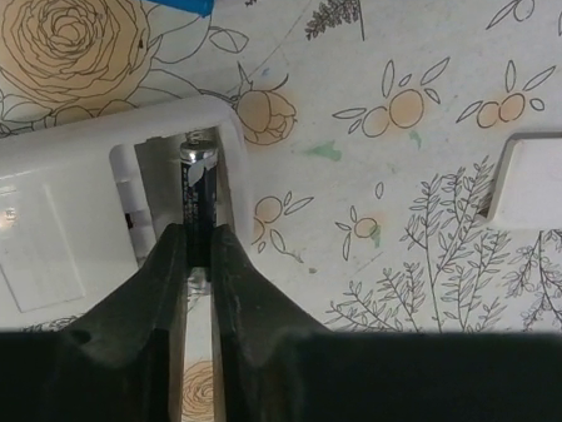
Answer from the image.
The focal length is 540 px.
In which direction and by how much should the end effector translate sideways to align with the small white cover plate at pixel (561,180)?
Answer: right: 12.0 cm
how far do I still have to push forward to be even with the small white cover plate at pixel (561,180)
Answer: roughly 3.0 cm
